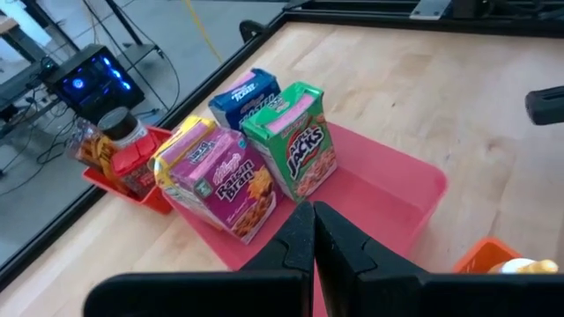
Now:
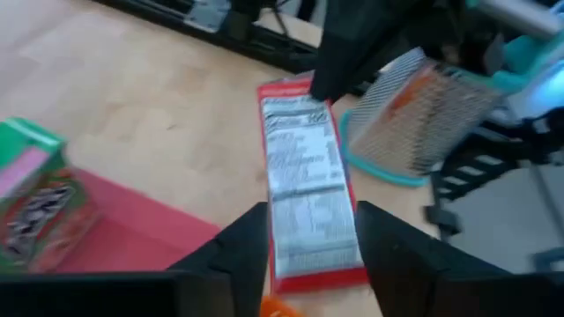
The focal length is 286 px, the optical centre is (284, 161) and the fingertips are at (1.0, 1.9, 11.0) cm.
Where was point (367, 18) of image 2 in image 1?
out of view
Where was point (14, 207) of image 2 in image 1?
[295, 134]
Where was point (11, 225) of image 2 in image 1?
[292, 148]
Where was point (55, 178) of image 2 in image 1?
[315, 121]
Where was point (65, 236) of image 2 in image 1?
[316, 171]
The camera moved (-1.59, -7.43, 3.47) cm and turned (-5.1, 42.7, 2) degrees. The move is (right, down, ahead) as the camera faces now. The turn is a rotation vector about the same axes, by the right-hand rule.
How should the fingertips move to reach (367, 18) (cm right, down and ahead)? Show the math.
Same point in image 1: out of view, so can't triangulate
Depth ≈ 13.1 cm
Right of the camera = (x - centre x) · depth / focal length = (367 - 284) · 13.1 / 286 = 3.8 cm
Down from the camera = (y - centre y) · depth / focal length = (18 - 161) · 13.1 / 286 = -6.5 cm
From the fingertips = (right, down, depth) - fingertips = (3.8, -6.5, 13.1) - (1.0, 1.9, 11.0) = (2.8, -8.4, 2.1) cm
Is that point where the fingertips would close? no
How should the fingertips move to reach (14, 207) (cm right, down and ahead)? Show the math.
Same point in image 1: (295, 134)
Lens distortion: small
Corrected for the turn = (295, 134) rotated by (5.1, -42.7, -2) degrees = (36, 98)
Shift in y = 98 - 207 = -109 px
Pixels from centre = 98 - 161 = -63 px
Depth = (focal length · move down - pixels from centre · move ahead) / shift = (286 · (-7.43) - (-63) · 3.47) / (-109) = (-2124.98 - (-218.61)) / (-109) = -1906.37 / (-109) = 17.5 cm
Right of the camera ≈ -16.7 cm
Down from the camera ≈ 2.8 cm
From the fingertips = (right, down, depth) - fingertips = (-16.7, 2.8, 17.5) - (1.0, 1.9, 11.0) = (-17.7, 0.9, 6.5) cm
Is that point where the fingertips would close? no
